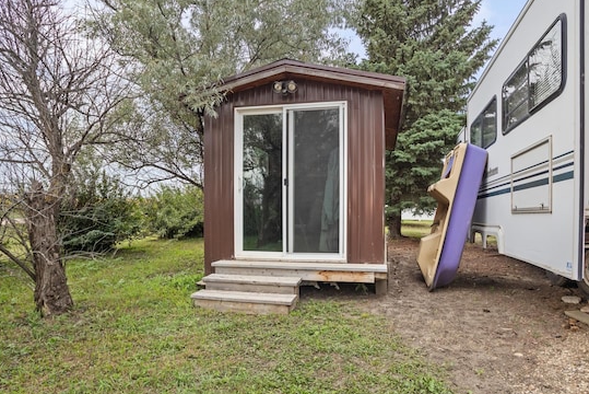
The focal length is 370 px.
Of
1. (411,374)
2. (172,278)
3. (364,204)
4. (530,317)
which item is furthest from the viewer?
(172,278)

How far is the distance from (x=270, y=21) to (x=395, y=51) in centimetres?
524

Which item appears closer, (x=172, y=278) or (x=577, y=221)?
(x=577, y=221)

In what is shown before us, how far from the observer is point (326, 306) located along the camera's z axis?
398 centimetres

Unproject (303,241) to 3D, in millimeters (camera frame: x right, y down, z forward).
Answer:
(115, 553, 4593)

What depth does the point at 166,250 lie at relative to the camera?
9.57 m

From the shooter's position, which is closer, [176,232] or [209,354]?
[209,354]

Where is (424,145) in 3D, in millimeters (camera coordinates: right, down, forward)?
(3313, -1317, 9239)

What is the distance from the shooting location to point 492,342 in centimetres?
296

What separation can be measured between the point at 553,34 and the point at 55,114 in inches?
182

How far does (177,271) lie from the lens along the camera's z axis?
6429 mm

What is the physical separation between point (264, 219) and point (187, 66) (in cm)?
224

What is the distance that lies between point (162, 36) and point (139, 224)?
17.1 feet

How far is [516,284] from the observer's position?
16.0 feet

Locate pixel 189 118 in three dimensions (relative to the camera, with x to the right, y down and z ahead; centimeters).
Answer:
(-165, -123, 599)

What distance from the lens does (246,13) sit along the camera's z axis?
20.4 ft

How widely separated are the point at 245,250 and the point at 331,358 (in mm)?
2342

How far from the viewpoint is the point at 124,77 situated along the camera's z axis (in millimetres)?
4186

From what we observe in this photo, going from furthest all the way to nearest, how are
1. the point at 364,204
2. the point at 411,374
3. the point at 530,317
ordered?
1. the point at 364,204
2. the point at 530,317
3. the point at 411,374

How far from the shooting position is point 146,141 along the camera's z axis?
16.7 feet

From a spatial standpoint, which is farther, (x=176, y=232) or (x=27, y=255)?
(x=176, y=232)

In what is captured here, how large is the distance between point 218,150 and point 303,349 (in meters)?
2.93

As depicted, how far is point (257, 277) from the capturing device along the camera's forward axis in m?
4.35
